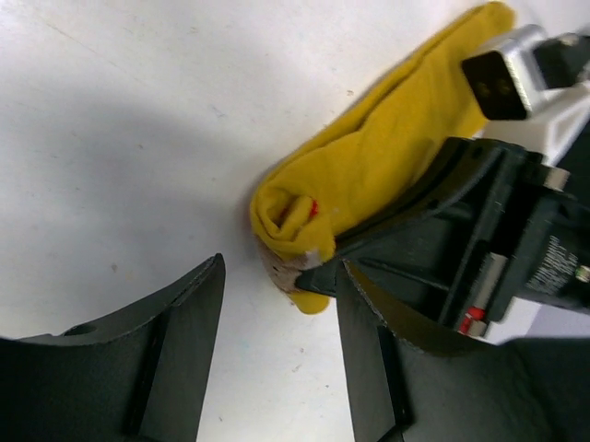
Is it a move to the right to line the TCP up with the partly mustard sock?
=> yes
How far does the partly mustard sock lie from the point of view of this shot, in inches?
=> 7.8 in or so.
